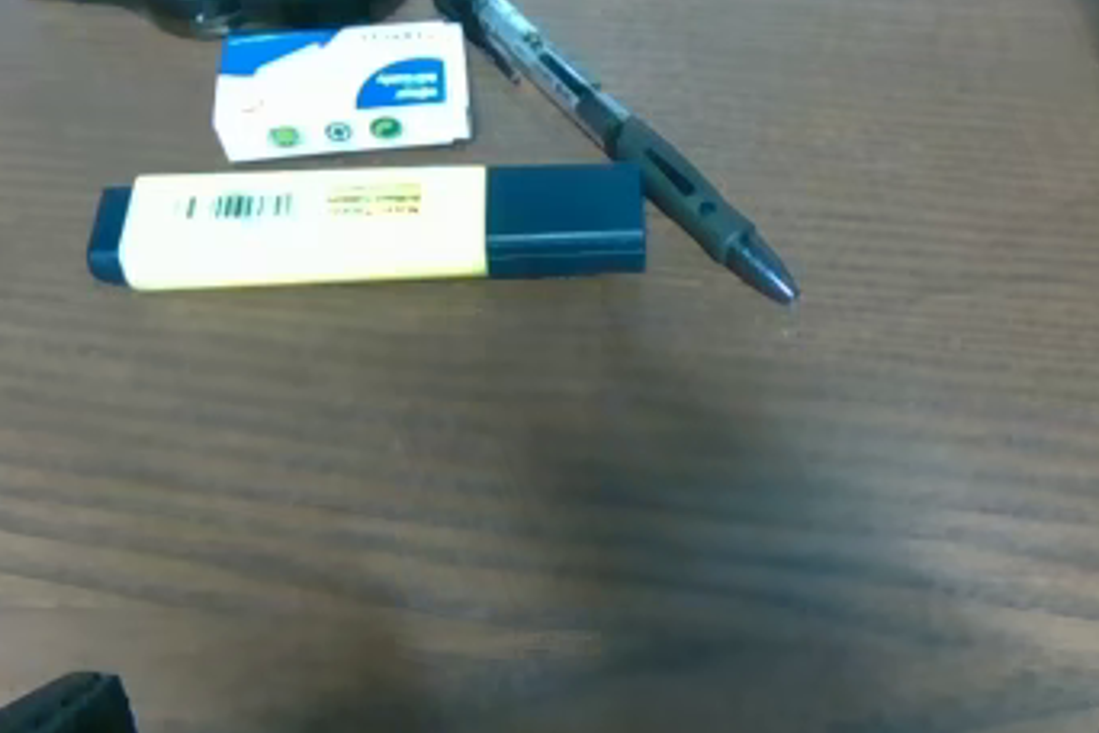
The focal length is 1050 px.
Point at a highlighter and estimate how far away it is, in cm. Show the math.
Pixel: (274, 229)
Edge pixels: (93, 234), (639, 217)
Apparent size = sqrt((639 - 93)^2 + (234 - 217)^2) = 546 px
True size ≈ 11.3 cm
Depth = focal length * true size / apparent size = 1050 * 11.3 / 546 = 21.7 cm
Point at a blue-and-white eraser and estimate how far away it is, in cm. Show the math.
Pixel: (326, 91)
Edge pixels: (218, 98), (468, 83)
Apparent size = sqrt((468 - 218)^2 + (98 - 83)^2) = 250 px
True size ≈ 5.6 cm
Depth = focal length * true size / apparent size = 1050 * 5.6 / 250 = 23.5 cm
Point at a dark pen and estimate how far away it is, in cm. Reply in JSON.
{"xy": [477, 4], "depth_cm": 25.9}
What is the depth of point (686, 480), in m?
0.20
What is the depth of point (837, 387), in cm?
21.6
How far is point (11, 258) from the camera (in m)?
0.23
